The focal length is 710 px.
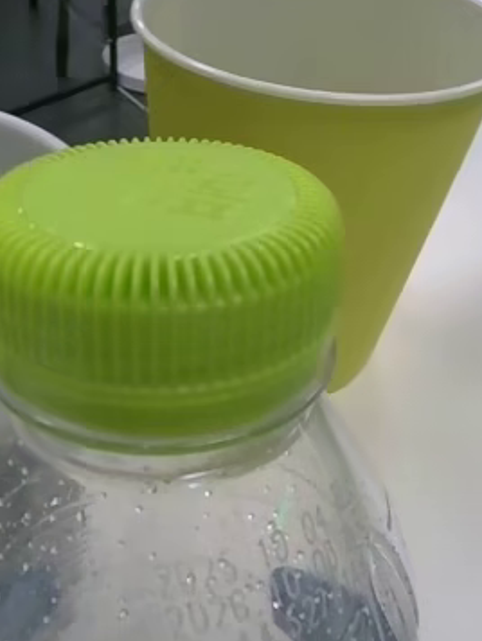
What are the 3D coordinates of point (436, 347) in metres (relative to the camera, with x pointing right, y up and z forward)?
(0.147, -0.022, 0.556)

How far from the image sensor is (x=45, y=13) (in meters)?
2.93

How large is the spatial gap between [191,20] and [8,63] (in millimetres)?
2345

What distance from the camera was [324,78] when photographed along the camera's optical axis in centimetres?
50.6

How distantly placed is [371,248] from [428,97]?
0.314 feet

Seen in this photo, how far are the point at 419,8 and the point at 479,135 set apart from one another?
0.40 m

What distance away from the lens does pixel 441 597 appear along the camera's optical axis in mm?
399

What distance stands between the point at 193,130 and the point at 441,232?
0.37 m

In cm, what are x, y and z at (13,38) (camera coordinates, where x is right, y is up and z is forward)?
(-87.3, 108.0, 269.9)

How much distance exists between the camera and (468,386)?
1.730ft

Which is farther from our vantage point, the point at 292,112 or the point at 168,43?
the point at 168,43

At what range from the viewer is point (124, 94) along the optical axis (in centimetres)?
248.8

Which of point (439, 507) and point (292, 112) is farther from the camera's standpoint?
point (439, 507)

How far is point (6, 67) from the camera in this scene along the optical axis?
8.200 ft

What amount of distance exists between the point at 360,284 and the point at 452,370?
149 mm

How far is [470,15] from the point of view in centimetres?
43.6

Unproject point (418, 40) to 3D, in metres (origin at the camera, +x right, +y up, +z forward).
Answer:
(0.109, 0.174, 0.465)

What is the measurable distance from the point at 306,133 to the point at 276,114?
18mm

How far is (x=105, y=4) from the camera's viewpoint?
2.76m

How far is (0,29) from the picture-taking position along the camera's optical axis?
2.77 meters
